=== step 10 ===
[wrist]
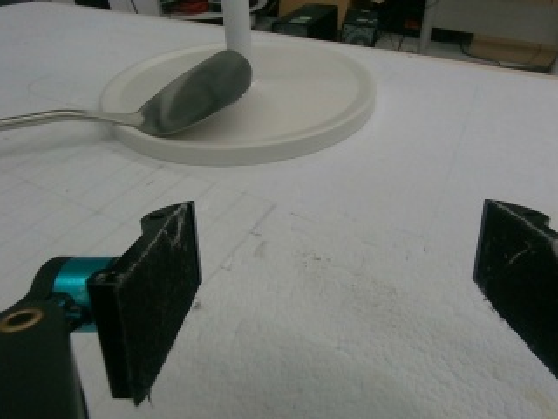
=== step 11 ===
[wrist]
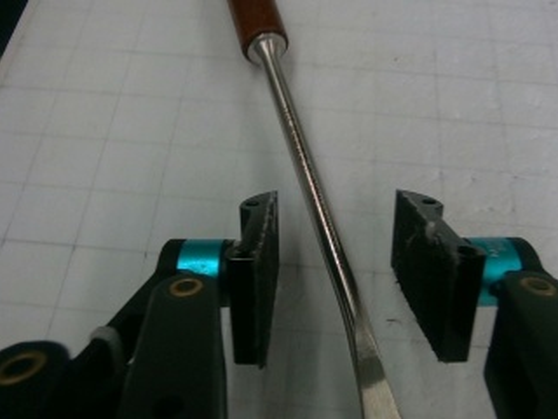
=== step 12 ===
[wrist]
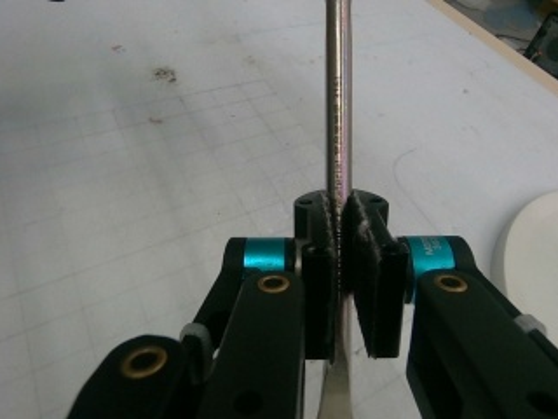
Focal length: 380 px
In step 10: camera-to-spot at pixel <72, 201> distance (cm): 20.4
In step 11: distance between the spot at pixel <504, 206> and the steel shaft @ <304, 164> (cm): 6.9
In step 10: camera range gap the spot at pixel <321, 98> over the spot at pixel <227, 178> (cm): 5.3
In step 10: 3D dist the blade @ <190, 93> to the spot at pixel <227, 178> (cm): 5.7
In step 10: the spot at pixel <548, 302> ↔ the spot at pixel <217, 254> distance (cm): 12.8
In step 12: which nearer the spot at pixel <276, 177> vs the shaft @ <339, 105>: shaft @ <339, 105>
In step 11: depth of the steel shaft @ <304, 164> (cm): 12.5
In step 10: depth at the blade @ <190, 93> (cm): 22.6
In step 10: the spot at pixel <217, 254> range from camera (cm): 17.1
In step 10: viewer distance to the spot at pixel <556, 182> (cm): 20.3
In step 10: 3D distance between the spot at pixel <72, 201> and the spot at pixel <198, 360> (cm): 12.2
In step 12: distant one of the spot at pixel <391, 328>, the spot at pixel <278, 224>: spot at pixel <278, 224>
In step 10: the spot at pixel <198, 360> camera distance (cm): 13.2
